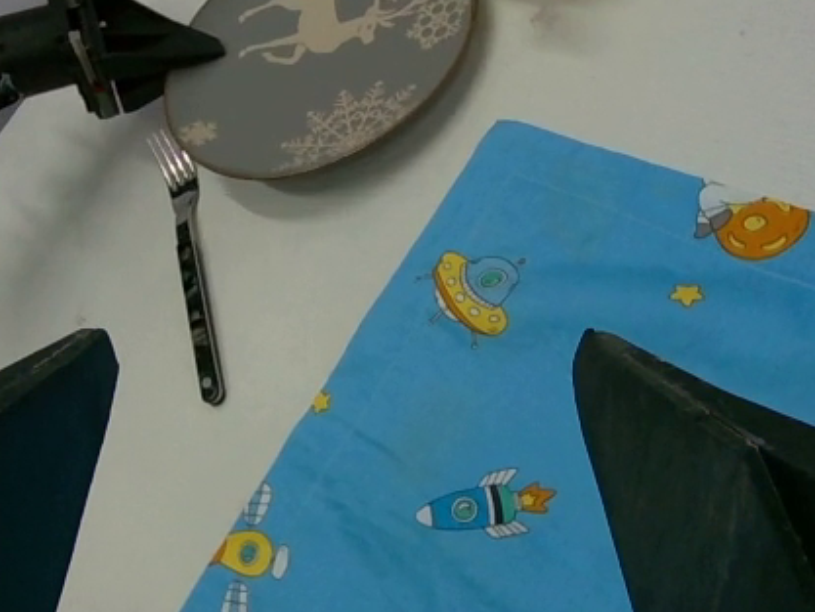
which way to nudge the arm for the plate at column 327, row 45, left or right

Left.

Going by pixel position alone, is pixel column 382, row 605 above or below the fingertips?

Below.

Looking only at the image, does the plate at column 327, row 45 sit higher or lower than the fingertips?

Higher.

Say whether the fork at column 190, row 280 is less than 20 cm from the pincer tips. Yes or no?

No.

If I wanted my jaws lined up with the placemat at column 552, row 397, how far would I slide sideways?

Right: 9.0 cm.

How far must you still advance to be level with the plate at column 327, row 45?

Roughly 34.2 cm.

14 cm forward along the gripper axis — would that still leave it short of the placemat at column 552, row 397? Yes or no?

No.

